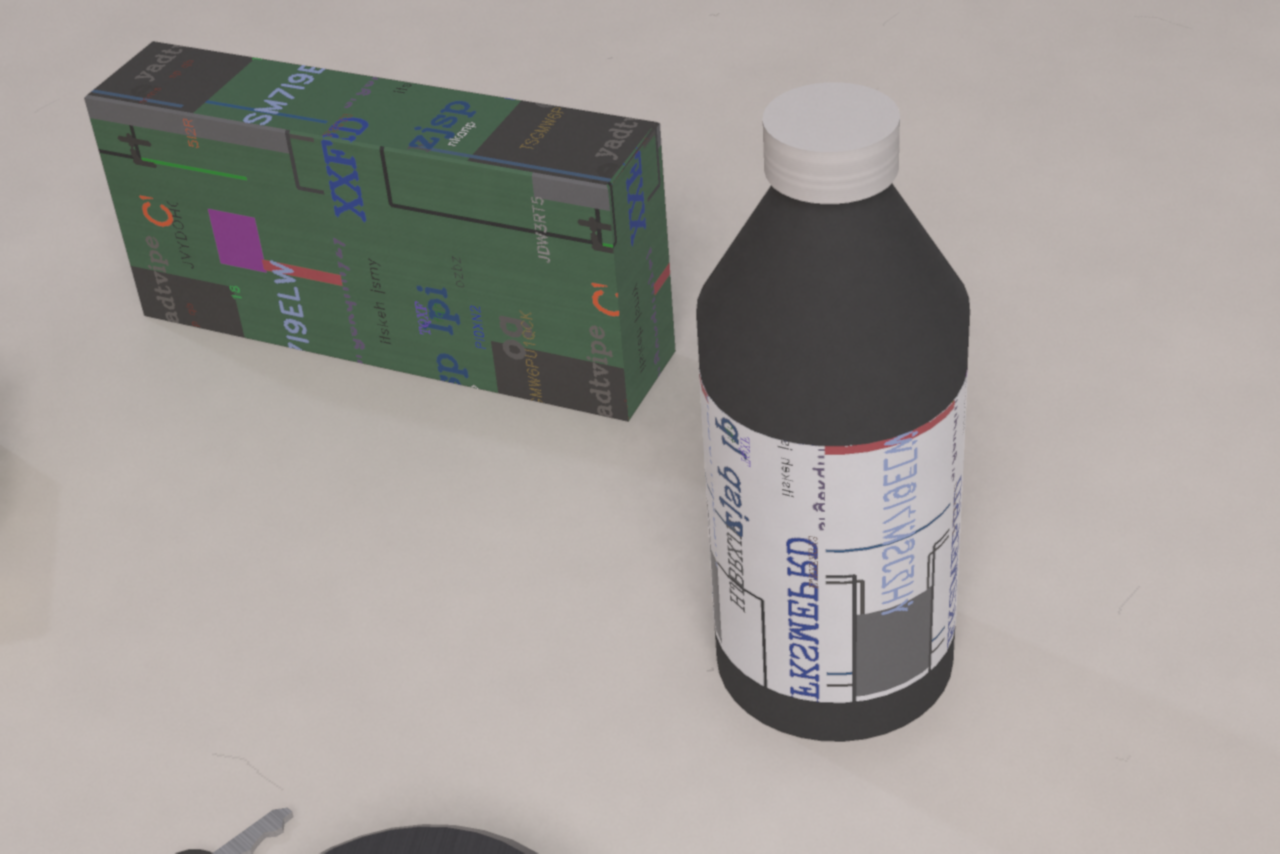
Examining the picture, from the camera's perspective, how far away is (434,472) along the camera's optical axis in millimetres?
609

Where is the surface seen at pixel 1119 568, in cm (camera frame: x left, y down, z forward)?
(-13.5, 4.0, 55.6)

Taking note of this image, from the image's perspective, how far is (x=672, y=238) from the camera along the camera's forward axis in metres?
0.701

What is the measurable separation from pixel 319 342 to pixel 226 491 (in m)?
0.071

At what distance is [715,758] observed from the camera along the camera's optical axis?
0.511 metres

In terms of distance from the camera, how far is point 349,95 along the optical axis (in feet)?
2.028

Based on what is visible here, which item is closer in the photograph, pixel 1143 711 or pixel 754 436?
pixel 754 436

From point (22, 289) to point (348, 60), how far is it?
0.606 ft

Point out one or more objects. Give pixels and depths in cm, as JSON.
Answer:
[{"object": "box", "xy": [394, 223], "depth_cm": 60.9}]

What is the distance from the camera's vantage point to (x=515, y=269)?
60.0 cm

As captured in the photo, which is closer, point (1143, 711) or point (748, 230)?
point (748, 230)

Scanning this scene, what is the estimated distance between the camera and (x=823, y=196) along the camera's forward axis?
1.407 feet

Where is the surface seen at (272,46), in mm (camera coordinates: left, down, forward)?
(155, -161, 835)

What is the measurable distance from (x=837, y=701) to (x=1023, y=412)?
0.489 feet

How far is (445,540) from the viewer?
1.917ft

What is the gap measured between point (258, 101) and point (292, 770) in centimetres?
21.9

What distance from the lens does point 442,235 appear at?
60.4 cm

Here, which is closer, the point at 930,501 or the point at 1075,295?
the point at 930,501
